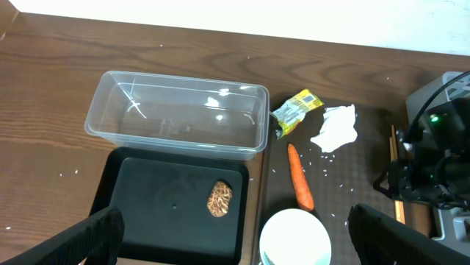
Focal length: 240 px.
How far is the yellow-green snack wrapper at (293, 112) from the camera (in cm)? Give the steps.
Real size ≈ 5.5 cm
Opposite edges: (285, 102), (301, 121)
Apparent size = √((301 - 285)² + (121 - 102)²) = 25 px
Distance = focal length · real size / apparent size = 240 · 5.5 / 25 = 52.8 cm
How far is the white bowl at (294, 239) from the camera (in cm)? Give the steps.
Real size ≈ 11.4 cm
Opposite edges: (261, 237), (328, 237)
Apparent size = 328 - 261 = 67 px
Distance = focal length · real size / apparent size = 240 · 11.4 / 67 = 40.8 cm
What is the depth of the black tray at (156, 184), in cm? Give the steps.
Real size ≈ 27.7 cm
Opposite edges: (95, 198), (243, 218)
Apparent size = √((243 - 95)² + (218 - 198)²) = 149 px
Distance = focal length · real size / apparent size = 240 · 27.7 / 149 = 44.6 cm
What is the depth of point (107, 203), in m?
0.452
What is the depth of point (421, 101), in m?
0.518
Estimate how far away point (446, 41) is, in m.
0.592
